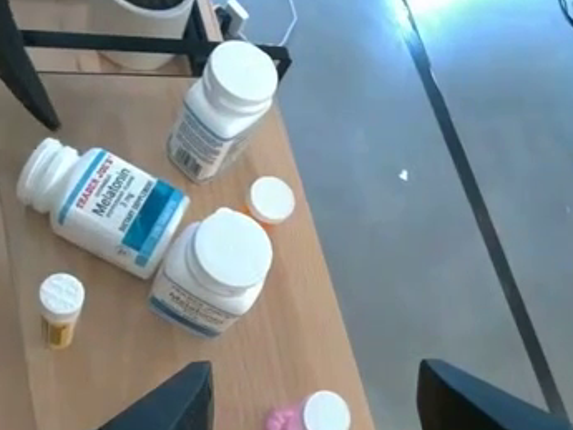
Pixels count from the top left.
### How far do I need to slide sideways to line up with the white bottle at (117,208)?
It comes to 0.093 m to the left.

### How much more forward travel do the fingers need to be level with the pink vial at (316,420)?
0.132 m or so.

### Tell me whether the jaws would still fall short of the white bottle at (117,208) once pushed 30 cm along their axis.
no

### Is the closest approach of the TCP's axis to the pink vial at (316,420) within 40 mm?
no

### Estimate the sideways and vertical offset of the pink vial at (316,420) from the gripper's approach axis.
Move the gripper 0.011 m to the right and 0.099 m down.

